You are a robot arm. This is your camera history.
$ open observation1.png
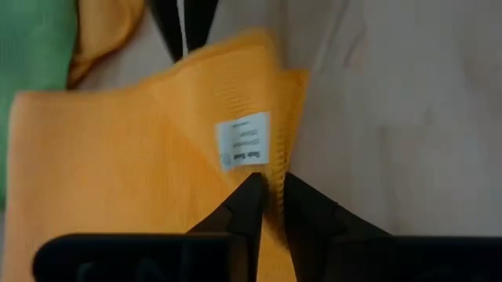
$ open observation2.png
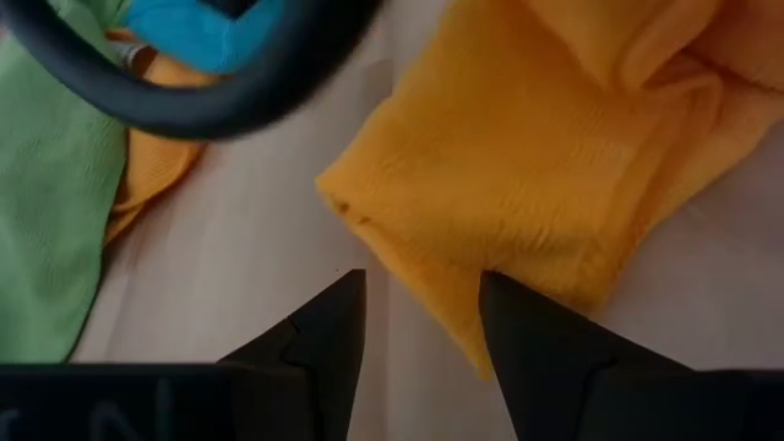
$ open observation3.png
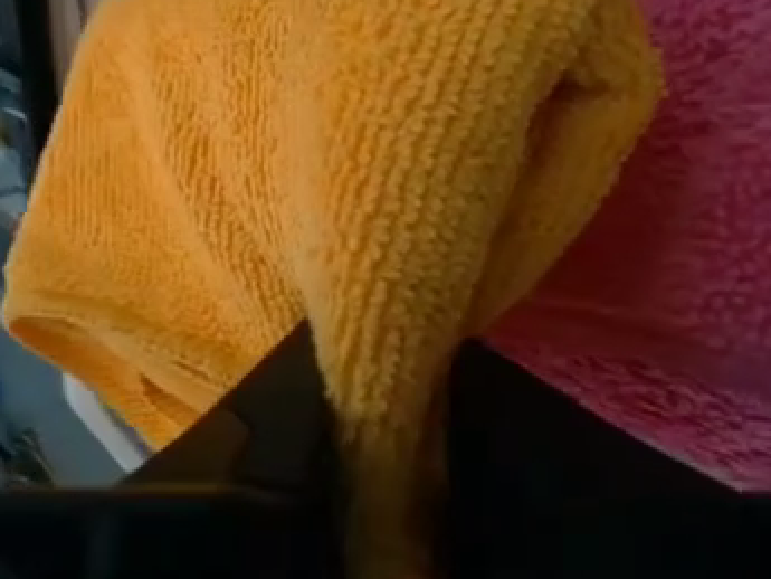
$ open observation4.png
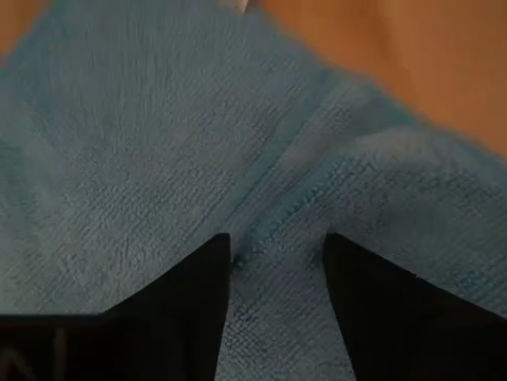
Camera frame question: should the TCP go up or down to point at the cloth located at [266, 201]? up
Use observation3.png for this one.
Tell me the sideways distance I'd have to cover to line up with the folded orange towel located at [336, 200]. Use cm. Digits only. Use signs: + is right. -0.8
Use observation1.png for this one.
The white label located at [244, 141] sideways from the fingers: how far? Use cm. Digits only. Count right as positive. -1.4
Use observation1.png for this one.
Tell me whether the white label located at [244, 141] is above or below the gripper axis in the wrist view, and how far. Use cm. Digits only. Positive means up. 1.7
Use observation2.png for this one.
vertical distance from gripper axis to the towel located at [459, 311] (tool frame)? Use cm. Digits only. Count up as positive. -1.0
